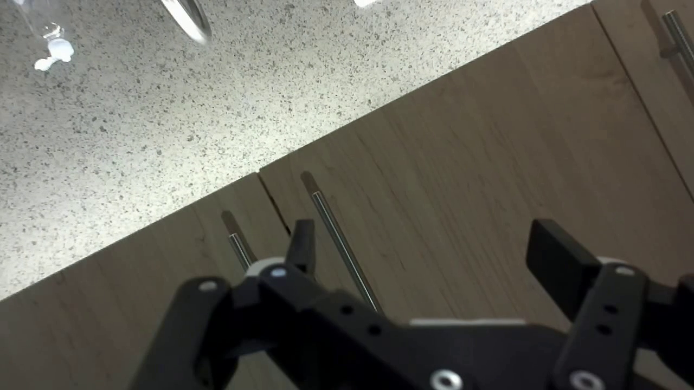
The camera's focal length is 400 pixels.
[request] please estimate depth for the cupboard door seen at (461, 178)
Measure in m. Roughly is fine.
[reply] 0.42 m from the camera.
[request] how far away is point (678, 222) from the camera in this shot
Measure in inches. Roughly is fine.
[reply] 17 in from the camera.
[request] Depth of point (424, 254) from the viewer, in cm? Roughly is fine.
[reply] 42 cm.
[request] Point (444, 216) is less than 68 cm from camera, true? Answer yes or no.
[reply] Yes
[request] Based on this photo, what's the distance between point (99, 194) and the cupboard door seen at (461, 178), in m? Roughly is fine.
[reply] approx 0.62 m
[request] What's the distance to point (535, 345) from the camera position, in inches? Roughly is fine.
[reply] The depth is 4 in.
